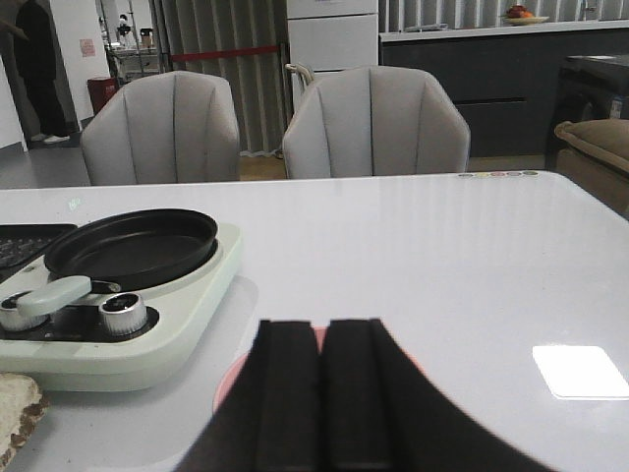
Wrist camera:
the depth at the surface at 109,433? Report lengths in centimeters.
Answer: ~36 centimeters.
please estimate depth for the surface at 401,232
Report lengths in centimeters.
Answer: ~67 centimeters.
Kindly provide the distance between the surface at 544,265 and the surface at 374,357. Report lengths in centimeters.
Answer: ~52 centimeters.
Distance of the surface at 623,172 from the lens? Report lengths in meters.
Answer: ~1.27 meters.
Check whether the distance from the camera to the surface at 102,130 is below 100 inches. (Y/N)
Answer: Y.
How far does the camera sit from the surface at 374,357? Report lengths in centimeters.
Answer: ~10 centimeters.
